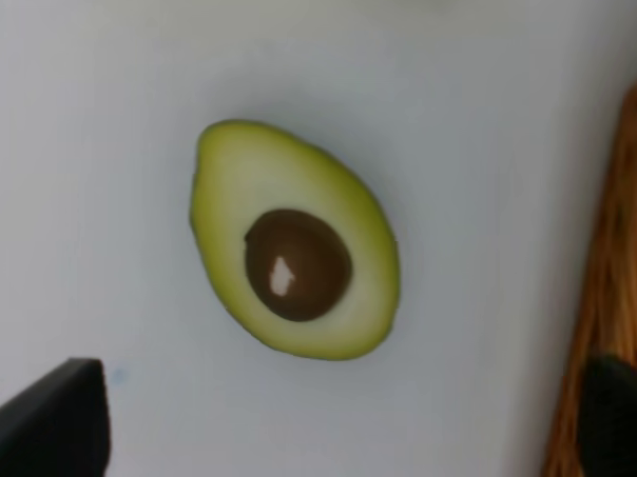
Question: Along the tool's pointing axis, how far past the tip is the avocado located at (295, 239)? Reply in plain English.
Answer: In the gripper's forward direction, the gap from the tips to the avocado located at (295, 239) measures 0.084m.

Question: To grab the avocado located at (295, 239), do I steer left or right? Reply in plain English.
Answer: To grasp the avocado located at (295, 239), the jaws have to slide left.

